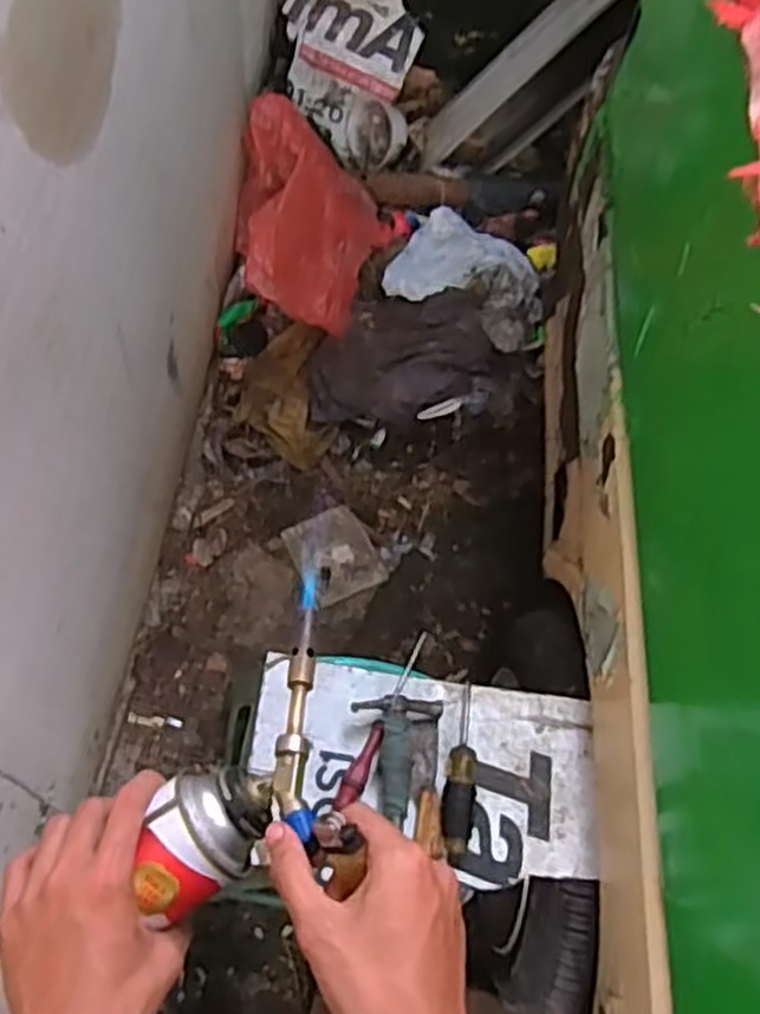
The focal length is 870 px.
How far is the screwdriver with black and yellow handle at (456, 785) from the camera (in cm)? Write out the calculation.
Endpoints: (469, 682), (452, 865)
Physical size: about 20.2 cm
Size in pixels = sqrt((469 - 452)^2 + (865 - 682)^2) = 184 px
Distance = focal length * physical size / size in pixels = 870 * 20.2 / 184 = 95.5 cm
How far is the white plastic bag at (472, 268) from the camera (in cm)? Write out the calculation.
Endpoints: (384, 268), (539, 343)
Physical size: about 32.4 cm
Size in pixels = sqrt((539 - 384)^2 + (343 - 268)^2) = 172 px
Distance = focal length * physical size / size in pixels = 870 * 32.4 / 172 = 163.9 cm
